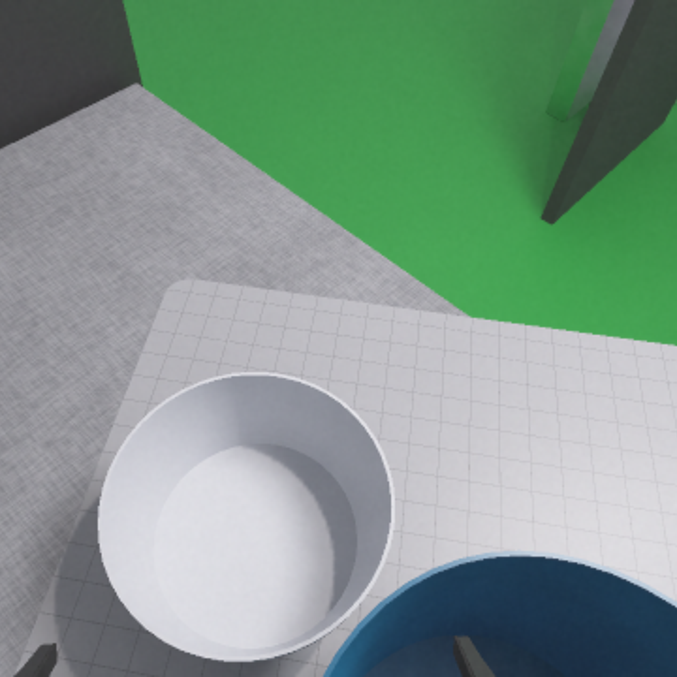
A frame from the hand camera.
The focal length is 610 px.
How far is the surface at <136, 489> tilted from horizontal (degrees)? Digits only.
79

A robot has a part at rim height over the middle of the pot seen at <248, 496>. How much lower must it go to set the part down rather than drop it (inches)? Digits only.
2

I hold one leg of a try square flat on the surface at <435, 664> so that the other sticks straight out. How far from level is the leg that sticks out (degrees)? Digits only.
90

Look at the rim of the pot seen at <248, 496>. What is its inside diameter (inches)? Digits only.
5

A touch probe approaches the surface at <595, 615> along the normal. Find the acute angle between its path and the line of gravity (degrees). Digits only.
86

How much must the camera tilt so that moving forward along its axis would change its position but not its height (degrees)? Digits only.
55

